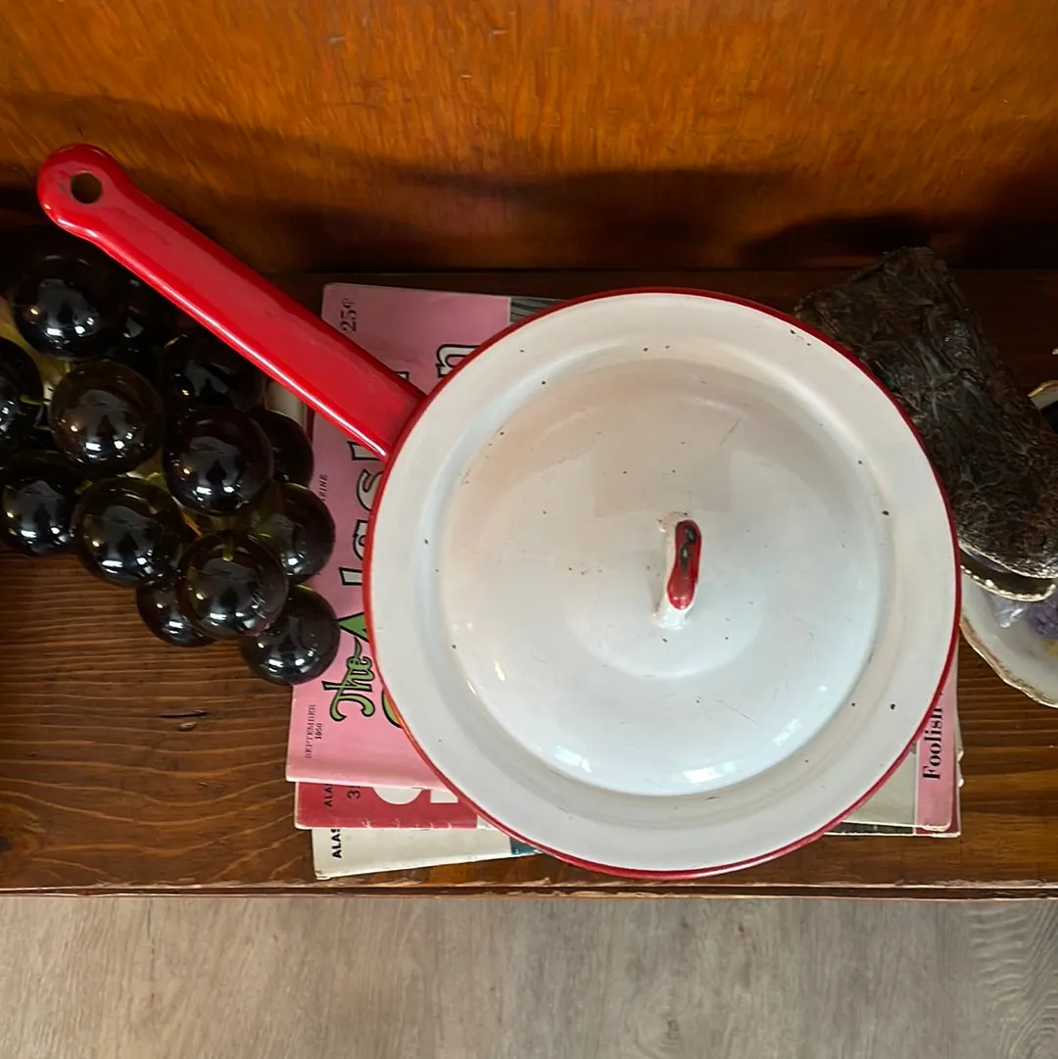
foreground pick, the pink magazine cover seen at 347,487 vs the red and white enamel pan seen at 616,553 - the red and white enamel pan
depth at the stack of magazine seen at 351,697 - 66 cm
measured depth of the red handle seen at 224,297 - 55 cm
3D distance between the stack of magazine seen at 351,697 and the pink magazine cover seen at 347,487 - 9 cm
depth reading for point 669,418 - 55 cm
